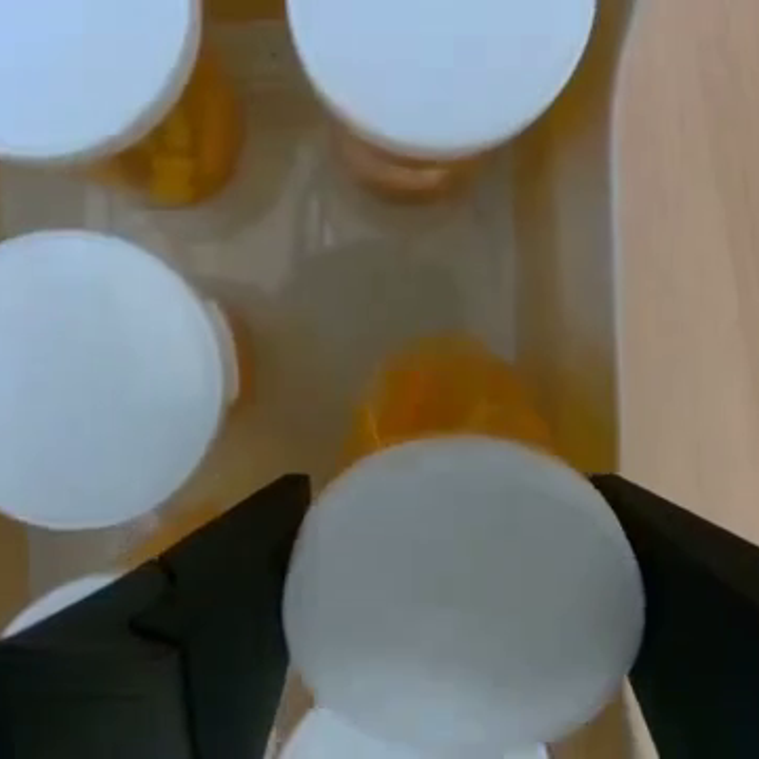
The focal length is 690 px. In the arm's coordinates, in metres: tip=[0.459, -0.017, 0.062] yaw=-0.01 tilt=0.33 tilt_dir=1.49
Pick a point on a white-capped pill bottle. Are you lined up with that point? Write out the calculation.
White-capped pill bottle: at (464, 585)
Where the gripper would land: (455, 505)
Gap right in the image ≈ -0.003 m
Gap up in the image ≈ -0.003 m
Image right, in the arm's axes = (cos(yaw), sin(yaw)) = (cos(-0.01), sin(-0.01)) = (1.000, -0.010)
Image up, in the arm's axes = (-sin(yaw), cos(yaw)) = (0.010, 1.000)
Move = gap right × image right + gap up × image up = -0.003 × (1.000, -0.010) + (-0.003) × (0.010, 1.000) = (-0.003, -0.003) m
New position = tip + move = (0.459, -0.017) + (-0.003, -0.003) = (0.456, -0.020) m
Length of the move = √((-0.003)² + (-0.003)²) = 0.004 m
Lined up (within 0.02 m)? 0.004 < 0.02, so yes
